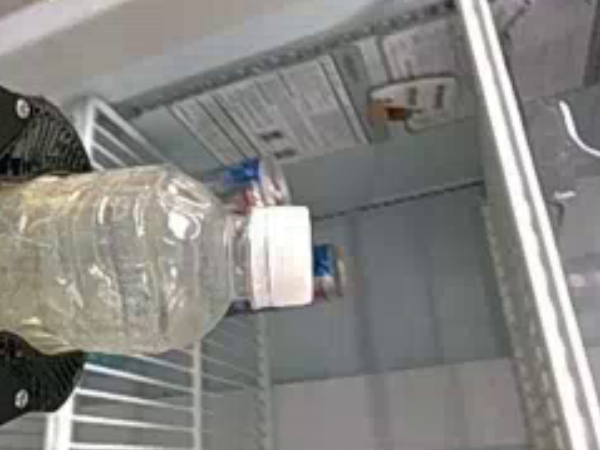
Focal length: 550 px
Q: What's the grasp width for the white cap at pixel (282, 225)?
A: 17 mm
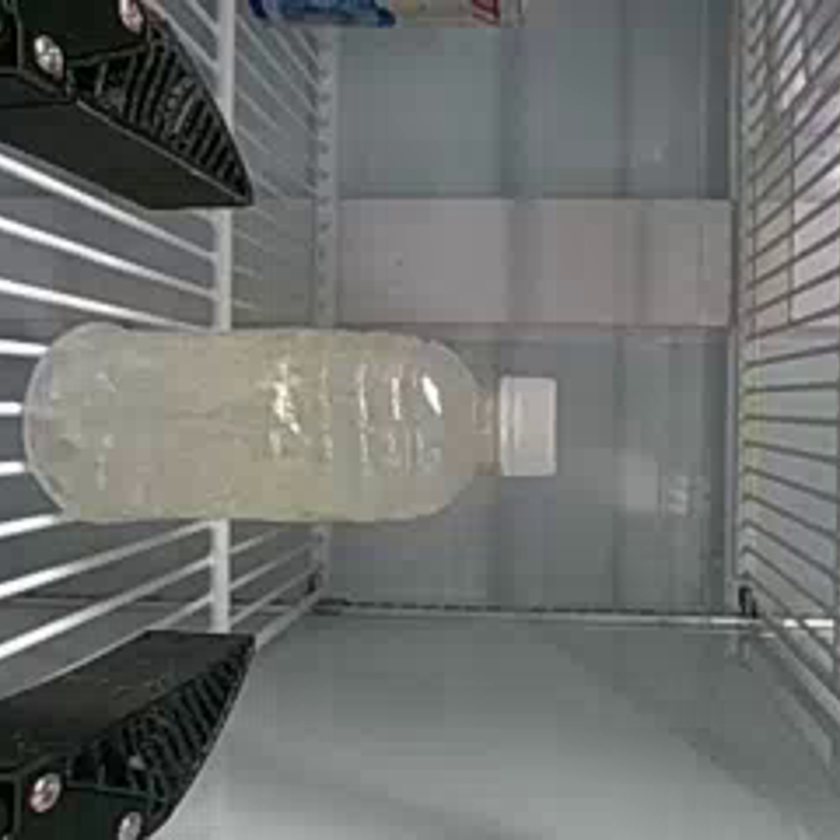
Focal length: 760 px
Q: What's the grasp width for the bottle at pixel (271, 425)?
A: 56 mm
